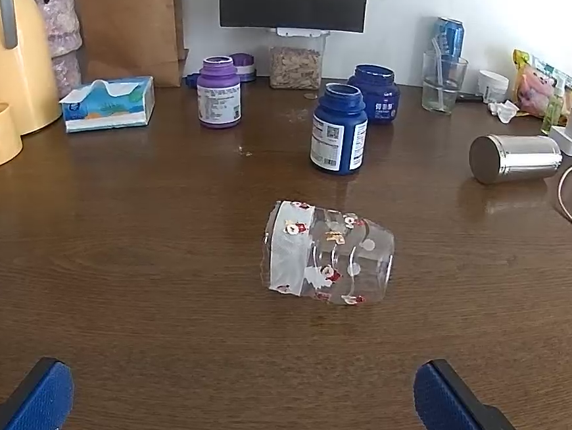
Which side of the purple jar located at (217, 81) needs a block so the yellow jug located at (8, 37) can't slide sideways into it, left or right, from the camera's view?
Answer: left
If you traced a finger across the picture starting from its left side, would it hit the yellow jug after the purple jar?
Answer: no
